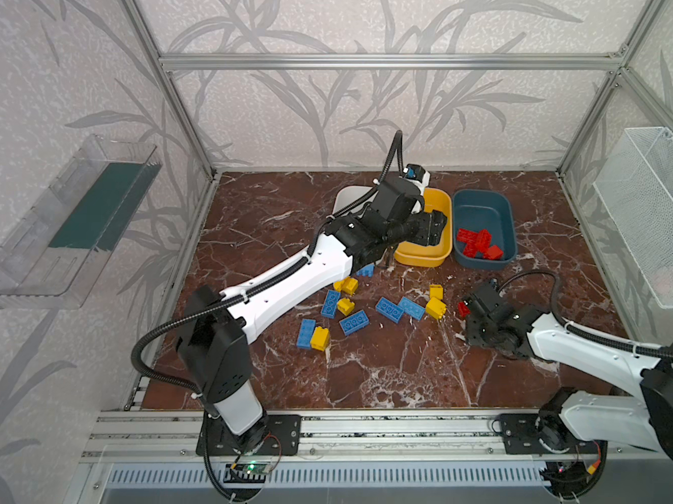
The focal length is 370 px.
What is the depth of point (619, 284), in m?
1.015
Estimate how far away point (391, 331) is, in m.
0.893
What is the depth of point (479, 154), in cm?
123.8
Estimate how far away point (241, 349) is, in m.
0.430
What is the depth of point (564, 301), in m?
0.943
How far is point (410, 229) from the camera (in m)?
0.670
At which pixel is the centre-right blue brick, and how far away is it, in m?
(406, 305), 0.930 m
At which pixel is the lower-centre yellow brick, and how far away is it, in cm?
(435, 306), 90.3 cm
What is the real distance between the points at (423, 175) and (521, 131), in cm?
61.9
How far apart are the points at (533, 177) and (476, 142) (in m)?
0.224
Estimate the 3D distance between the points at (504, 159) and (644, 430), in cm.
89.4
